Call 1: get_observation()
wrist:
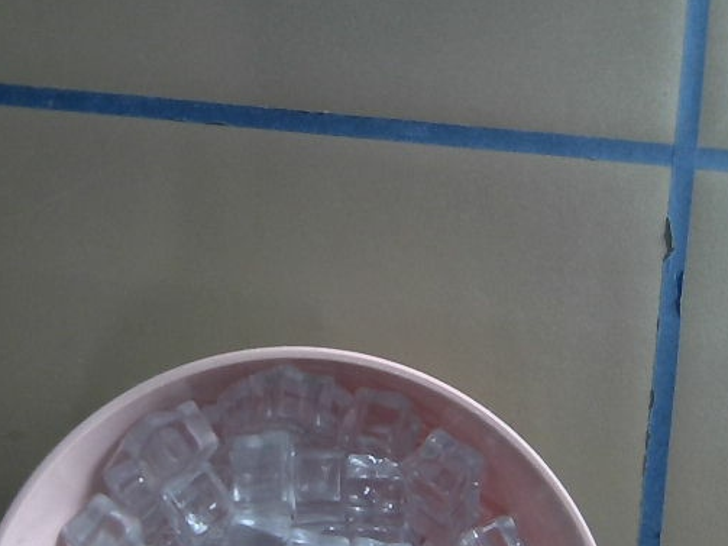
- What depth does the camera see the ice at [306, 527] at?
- From the lens, the ice at [306, 527] is about 24 centimeters away.
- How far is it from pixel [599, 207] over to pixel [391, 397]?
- The vector from pixel [599, 207] to pixel [391, 397] has a length of 14 centimeters.
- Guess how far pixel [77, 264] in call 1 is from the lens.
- The estimated depth of pixel [77, 264] in call 1 from the camera is 30 centimeters.
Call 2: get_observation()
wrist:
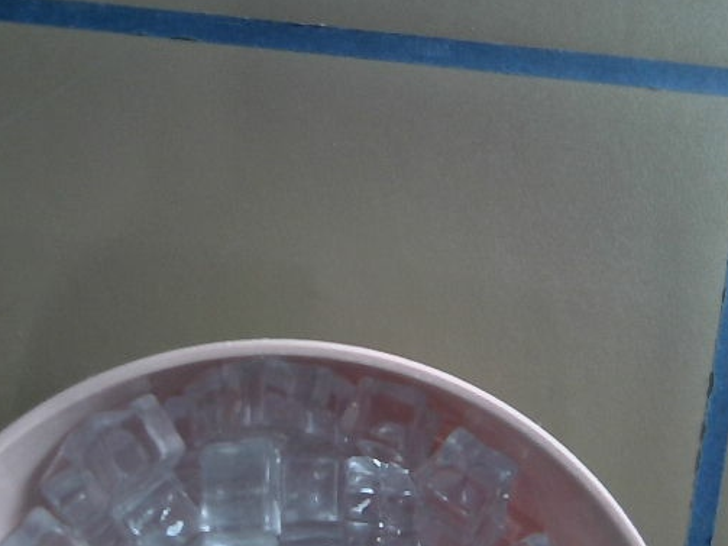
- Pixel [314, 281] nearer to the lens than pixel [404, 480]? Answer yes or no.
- no
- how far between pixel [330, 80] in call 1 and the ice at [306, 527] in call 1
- distance from pixel [330, 80] in call 1 to the ice at [306, 527] in call 1 is roughly 19 centimeters
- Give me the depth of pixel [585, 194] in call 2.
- Pixel [585, 194] in call 2 lies at roughly 25 centimeters from the camera.
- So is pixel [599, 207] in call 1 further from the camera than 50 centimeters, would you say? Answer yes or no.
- no
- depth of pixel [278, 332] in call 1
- In camera coordinates, pixel [278, 332] in call 1 has a depth of 30 centimeters.
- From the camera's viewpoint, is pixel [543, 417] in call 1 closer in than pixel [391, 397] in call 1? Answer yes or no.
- no
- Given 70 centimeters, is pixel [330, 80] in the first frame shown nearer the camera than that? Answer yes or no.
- yes
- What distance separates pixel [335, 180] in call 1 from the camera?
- In camera coordinates, pixel [335, 180] in call 1 has a depth of 31 centimeters.
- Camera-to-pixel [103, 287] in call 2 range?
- Pixel [103, 287] in call 2 appears at a camera distance of 25 centimeters.
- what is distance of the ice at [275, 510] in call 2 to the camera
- The ice at [275, 510] in call 2 lies at roughly 19 centimeters from the camera.
